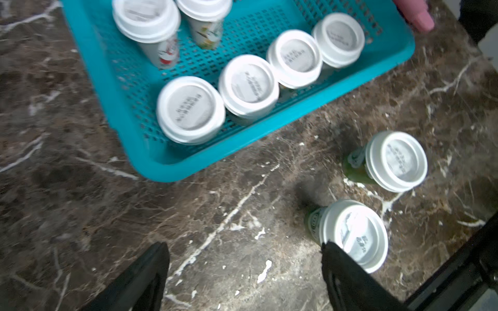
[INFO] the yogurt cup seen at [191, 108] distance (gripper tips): 149 mm
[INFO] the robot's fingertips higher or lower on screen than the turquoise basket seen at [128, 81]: Lower
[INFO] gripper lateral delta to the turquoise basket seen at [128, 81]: 125 mm left
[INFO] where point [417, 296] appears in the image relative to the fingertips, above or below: Below
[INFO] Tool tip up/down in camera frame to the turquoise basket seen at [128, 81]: Up
